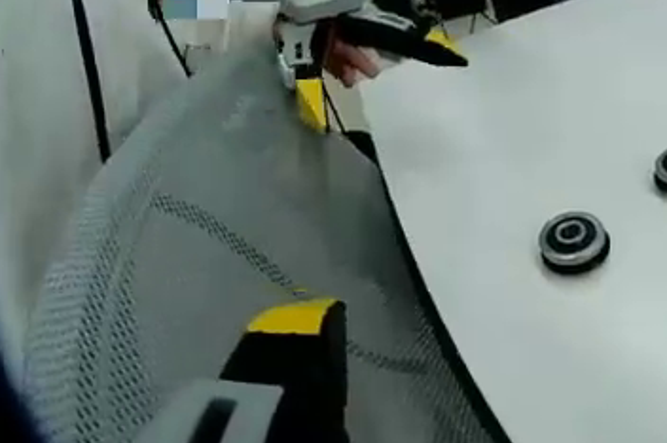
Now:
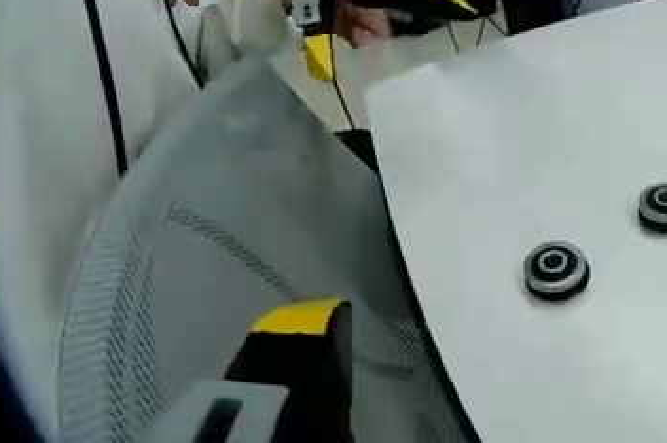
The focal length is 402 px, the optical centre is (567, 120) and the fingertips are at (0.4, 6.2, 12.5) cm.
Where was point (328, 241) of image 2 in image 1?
[327, 229]
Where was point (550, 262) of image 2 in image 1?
[567, 232]
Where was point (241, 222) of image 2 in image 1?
[232, 209]
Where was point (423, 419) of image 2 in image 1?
[438, 413]
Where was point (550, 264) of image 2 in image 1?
[567, 234]
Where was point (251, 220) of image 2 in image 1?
[242, 207]
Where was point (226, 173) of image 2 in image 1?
[215, 158]
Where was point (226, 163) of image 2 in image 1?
[216, 148]
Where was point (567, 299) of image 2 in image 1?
[586, 272]
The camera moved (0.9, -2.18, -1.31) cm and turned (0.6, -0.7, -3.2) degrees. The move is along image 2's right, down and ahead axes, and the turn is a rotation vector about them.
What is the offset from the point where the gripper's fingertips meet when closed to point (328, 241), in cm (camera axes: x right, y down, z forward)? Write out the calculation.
Match in image 1: (327, 229)
Lens distortion: too large to triangulate
Depth ≈ 26.8 cm
Right of the camera ≈ -19.0 cm
Down from the camera ≈ 9.6 cm
From the fingertips = (right, down, depth) - fingertips = (-19.0, 9.6, 26.8) - (0.4, 6.2, 12.5) = (-19.4, 3.4, 14.3) cm
Between the fingers? no
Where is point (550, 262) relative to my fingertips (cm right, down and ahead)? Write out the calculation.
Match in image 1: (567, 232)
Lens distortion: too large to triangulate
Depth ≈ 25.6 cm
Right of the camera ≈ -1.1 cm
Down from the camera ≈ 9.4 cm
From the fingertips = (right, down, depth) - fingertips = (-1.1, 9.4, 25.6) - (0.4, 6.2, 12.5) = (-1.5, 3.2, 13.1) cm
Between the fingers? no
